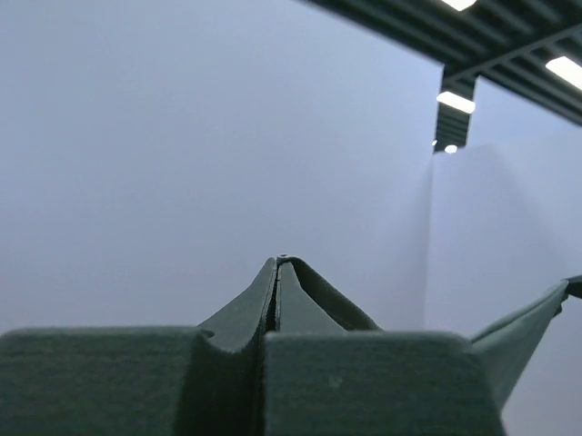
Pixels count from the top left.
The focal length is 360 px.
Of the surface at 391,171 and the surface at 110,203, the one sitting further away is the surface at 391,171.
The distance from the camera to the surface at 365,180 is 1.00m.
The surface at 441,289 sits 1.08m from the camera.
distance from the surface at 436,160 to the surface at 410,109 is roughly 0.18m
